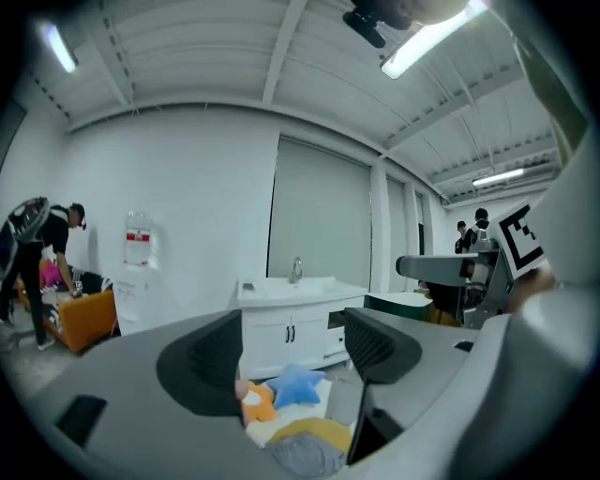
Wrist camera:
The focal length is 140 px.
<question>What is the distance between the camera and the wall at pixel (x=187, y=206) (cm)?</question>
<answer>108.5 centimetres</answer>
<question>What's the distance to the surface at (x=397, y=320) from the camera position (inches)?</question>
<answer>2.2 inches</answer>
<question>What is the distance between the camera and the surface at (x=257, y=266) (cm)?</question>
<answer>127.1 centimetres</answer>
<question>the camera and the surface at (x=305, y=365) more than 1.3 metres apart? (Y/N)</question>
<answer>N</answer>
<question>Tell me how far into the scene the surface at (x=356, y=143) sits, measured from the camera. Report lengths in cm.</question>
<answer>177.0 centimetres</answer>
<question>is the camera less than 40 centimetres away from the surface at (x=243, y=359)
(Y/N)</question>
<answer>N</answer>
